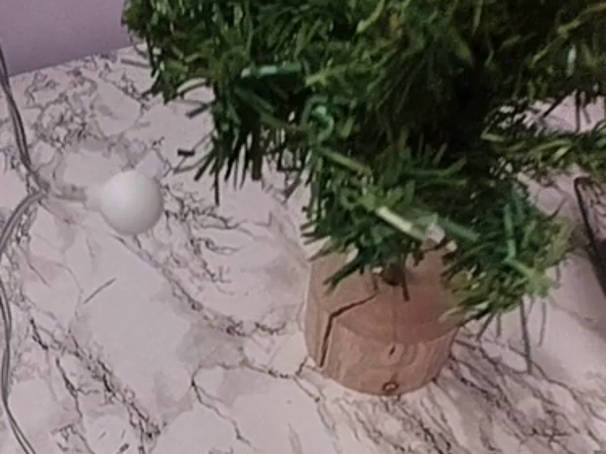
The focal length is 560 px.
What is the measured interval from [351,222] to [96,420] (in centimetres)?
22.2

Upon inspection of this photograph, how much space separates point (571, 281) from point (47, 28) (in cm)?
66.2

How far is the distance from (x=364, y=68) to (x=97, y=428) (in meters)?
0.247

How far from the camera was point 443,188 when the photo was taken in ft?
0.432

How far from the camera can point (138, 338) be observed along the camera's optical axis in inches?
12.92

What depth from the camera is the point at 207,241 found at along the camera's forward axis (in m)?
0.400

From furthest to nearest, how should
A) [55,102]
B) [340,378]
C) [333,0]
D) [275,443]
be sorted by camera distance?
1. [55,102]
2. [340,378]
3. [275,443]
4. [333,0]

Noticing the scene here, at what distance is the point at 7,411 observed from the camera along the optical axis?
27.9 cm

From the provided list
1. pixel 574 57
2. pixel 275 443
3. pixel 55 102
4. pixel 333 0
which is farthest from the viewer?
pixel 55 102

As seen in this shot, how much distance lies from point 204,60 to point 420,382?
0.227m

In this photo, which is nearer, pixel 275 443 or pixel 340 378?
pixel 275 443

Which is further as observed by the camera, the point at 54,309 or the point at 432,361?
the point at 54,309

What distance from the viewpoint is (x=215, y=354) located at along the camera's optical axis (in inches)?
12.80

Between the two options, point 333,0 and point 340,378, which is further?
point 340,378

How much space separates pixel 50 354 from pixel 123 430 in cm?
7.5

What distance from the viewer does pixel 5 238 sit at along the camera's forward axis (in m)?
0.391

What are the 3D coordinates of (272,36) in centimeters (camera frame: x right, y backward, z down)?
(-0.8, -15.4, -5.5)

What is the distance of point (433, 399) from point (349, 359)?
0.198ft

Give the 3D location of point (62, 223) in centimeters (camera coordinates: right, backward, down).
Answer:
(-18.7, -40.7, -0.5)

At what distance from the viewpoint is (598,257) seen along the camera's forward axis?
0.399 meters

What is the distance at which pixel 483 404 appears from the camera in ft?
1.015

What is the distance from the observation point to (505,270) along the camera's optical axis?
121 millimetres

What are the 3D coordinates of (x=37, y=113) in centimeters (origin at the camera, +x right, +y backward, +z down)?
(-27.9, -54.2, -12.6)
